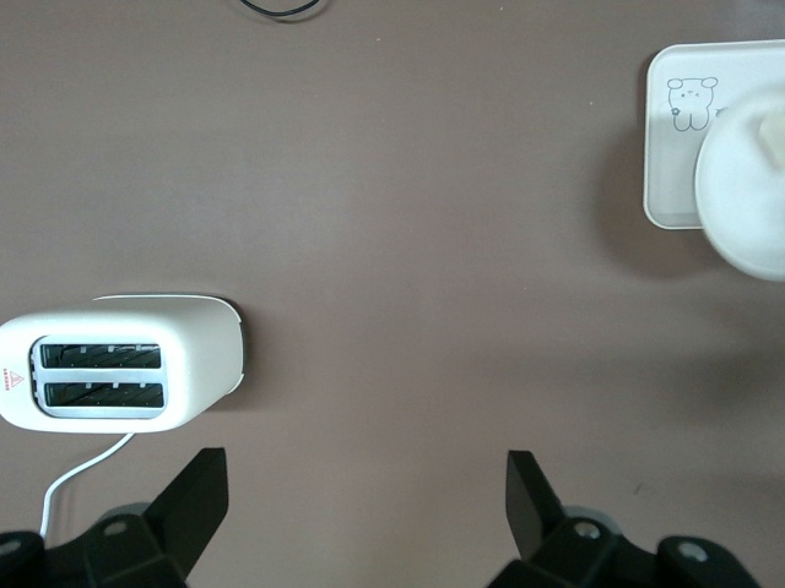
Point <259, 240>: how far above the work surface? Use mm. ~0 millimetres
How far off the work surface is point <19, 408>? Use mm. ~141 millimetres
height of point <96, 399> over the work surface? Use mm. ~119 millimetres
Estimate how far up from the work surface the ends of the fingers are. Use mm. ~462 millimetres
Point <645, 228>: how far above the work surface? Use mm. ~0 millimetres
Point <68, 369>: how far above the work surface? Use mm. ~128 millimetres
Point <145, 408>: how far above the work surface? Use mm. ~154 millimetres
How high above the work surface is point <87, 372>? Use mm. ~124 millimetres
